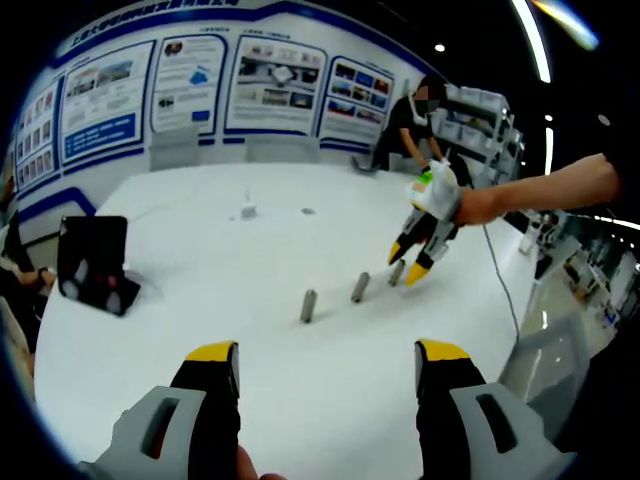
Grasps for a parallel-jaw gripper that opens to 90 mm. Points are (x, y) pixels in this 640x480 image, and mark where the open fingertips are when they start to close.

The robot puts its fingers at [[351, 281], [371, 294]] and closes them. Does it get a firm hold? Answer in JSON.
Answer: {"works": true}

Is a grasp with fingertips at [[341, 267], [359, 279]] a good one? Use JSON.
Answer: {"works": false, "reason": "misses"}

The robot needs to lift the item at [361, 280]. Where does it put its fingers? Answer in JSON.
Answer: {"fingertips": [[343, 289], [375, 287]]}

